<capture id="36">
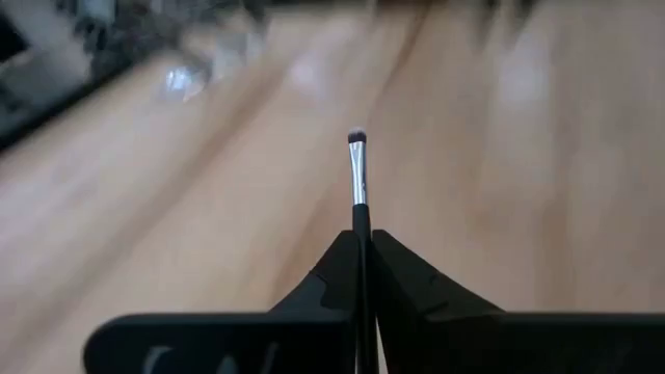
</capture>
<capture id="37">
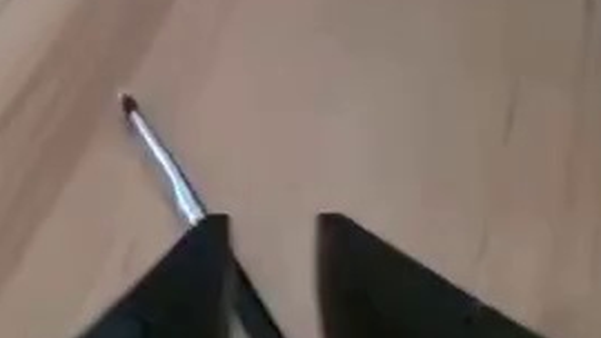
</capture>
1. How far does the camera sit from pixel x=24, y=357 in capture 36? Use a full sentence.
Measured from the camera, pixel x=24, y=357 in capture 36 is 17.5 centimeters away.
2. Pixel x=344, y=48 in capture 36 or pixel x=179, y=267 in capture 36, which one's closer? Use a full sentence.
For pixel x=179, y=267 in capture 36 versus pixel x=344, y=48 in capture 36, closer to the camera is pixel x=179, y=267 in capture 36.
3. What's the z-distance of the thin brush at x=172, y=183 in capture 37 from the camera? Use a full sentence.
From the lens, the thin brush at x=172, y=183 in capture 37 is about 17.4 centimeters away.
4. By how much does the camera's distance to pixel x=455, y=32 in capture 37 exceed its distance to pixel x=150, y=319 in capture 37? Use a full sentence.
The depth offset of pixel x=455, y=32 in capture 37 relative to pixel x=150, y=319 in capture 37 is 13.4 centimeters.
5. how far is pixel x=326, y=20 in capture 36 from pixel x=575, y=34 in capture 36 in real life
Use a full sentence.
In the real scene, pixel x=575, y=34 in capture 36 and pixel x=326, y=20 in capture 36 are separated by 25.2 centimeters, point to point.
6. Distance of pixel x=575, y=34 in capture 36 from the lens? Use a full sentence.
Pixel x=575, y=34 in capture 36 has a depth from the camera of 26.7 centimeters.
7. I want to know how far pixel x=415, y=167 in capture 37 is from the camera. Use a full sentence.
Pixel x=415, y=167 in capture 37 is at a depth of 18.0 centimeters.
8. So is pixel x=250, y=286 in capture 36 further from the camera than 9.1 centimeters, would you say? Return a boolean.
true
